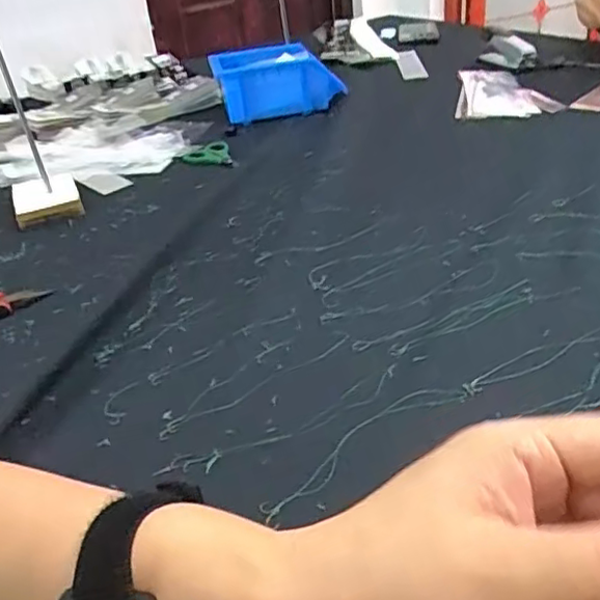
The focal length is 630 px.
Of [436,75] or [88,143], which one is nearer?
[88,143]

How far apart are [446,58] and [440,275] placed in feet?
2.266

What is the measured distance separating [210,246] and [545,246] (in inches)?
11.70

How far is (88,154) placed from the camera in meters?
0.865

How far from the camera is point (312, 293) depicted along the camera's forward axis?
51.7 cm

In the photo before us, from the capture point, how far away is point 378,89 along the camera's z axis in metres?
0.993

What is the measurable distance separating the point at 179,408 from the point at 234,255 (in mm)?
198

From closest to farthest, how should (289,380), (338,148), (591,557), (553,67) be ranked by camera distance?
(591,557)
(289,380)
(338,148)
(553,67)

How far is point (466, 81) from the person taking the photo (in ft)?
3.130

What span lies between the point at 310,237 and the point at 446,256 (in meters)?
0.123

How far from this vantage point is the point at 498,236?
1.836ft

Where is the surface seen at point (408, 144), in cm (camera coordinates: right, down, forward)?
(13.4, -19.1, 78.0)

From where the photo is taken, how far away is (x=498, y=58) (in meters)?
1.014

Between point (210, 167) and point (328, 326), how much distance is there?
15.14 inches

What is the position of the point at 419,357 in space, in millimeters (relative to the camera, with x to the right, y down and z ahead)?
(82, 39, 433)

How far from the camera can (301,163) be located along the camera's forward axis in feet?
2.476

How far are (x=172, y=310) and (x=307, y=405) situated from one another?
0.165 meters

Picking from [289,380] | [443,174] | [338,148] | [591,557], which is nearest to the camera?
[591,557]

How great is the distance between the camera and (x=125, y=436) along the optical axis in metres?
0.401

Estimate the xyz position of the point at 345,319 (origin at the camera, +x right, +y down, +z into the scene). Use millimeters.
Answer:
(34, 15, 483)

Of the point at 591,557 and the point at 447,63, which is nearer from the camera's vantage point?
the point at 591,557

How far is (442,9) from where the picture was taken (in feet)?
8.053

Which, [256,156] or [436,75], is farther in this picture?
[436,75]
